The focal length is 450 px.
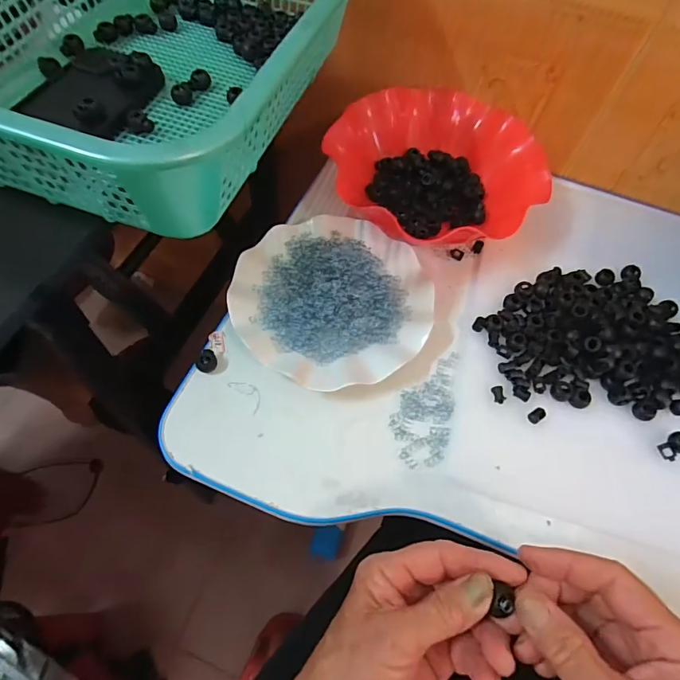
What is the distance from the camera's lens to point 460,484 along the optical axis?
13.94 inches

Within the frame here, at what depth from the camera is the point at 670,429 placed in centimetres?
37.9

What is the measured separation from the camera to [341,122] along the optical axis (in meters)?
0.469

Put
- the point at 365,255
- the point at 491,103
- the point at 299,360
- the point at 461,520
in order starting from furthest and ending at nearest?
1. the point at 491,103
2. the point at 365,255
3. the point at 299,360
4. the point at 461,520

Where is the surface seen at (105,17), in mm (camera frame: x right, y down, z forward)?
(-242, -333, 461)

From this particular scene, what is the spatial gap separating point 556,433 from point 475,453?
0.071 metres

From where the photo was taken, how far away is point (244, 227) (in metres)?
0.656

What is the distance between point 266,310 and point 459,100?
34.3 centimetres

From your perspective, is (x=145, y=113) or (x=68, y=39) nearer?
(x=145, y=113)

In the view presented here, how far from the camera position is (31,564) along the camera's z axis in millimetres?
862

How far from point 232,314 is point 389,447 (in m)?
0.176

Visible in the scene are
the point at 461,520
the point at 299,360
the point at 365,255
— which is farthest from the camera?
the point at 365,255

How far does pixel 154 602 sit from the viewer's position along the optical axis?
907 mm

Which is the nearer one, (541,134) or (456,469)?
(456,469)

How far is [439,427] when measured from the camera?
376 millimetres

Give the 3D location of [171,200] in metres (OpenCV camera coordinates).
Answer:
(-0.113, -0.093, 0.299)

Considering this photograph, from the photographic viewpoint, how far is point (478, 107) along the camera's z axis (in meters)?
0.514

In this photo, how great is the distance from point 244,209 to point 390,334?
14.08 inches

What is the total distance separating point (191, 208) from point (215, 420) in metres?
0.167

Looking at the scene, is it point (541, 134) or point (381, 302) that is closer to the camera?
point (381, 302)

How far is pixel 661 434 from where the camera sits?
0.378 meters

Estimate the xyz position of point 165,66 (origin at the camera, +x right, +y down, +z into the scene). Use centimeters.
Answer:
(-16.7, -26.1, 42.6)

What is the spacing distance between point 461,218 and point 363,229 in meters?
0.116
